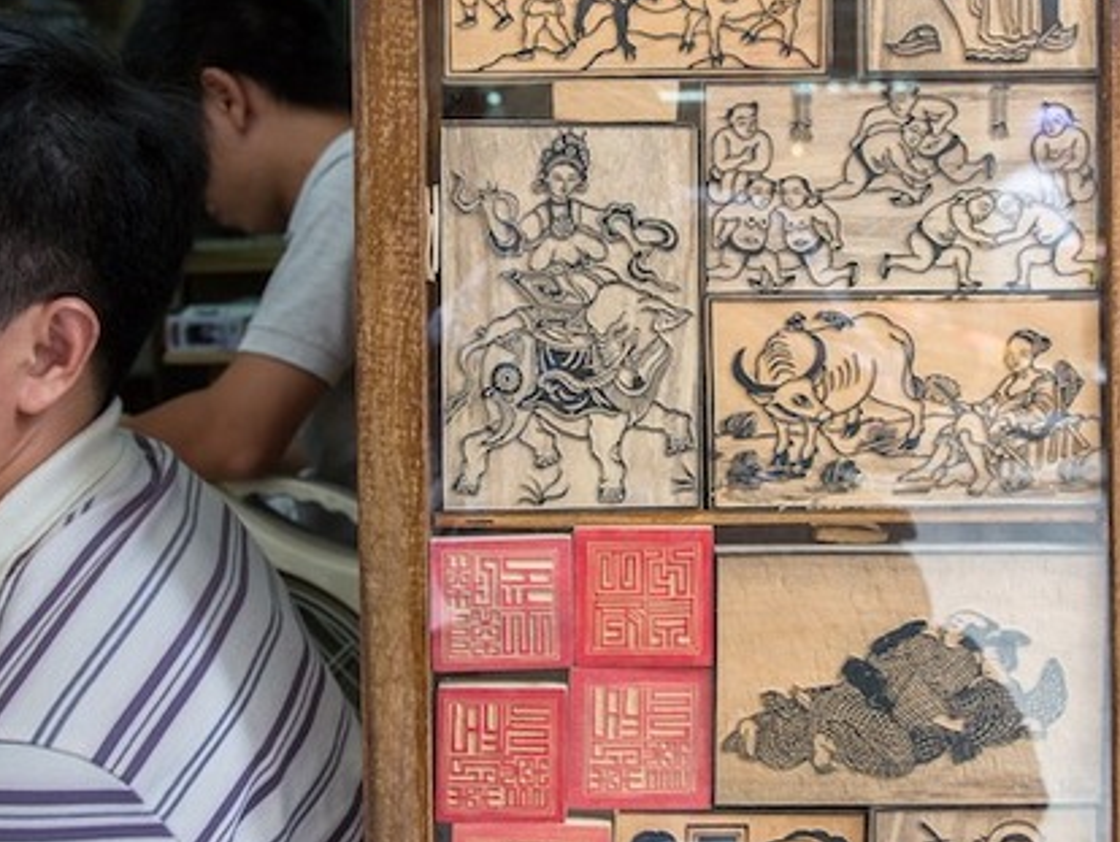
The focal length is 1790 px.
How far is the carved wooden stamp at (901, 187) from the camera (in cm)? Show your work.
Edges: (702, 187), (1098, 187)
Real size: about 24.4 cm
Size in the image = 1098 - 702 = 396 px
Distance = focal length * real size / size in the image = 1790 * 24.4 / 396 = 110.3 cm
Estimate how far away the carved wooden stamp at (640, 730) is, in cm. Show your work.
Edges: (567, 739), (713, 739)
Real size: about 9.0 cm
Size in the image = 713 - 567 = 146 px
Distance = focal length * real size / size in the image = 1790 * 9.0 / 146 = 110.3 cm
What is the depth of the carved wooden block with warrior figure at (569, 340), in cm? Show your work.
Edges: (569, 123), (569, 511)
Real size: about 23.7 cm
Size in the image = 511 - 123 = 388 px
Distance = focal length * real size / size in the image = 1790 * 23.7 / 388 = 109.3 cm
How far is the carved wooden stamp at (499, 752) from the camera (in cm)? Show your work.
Edges: (500, 681), (499, 821)
Real size: about 8.6 cm
Size in the image = sqrt((500 - 499)^2 + (821 - 681)^2) = 140 px
Distance = focal length * real size / size in the image = 1790 * 8.6 / 140 = 110.0 cm
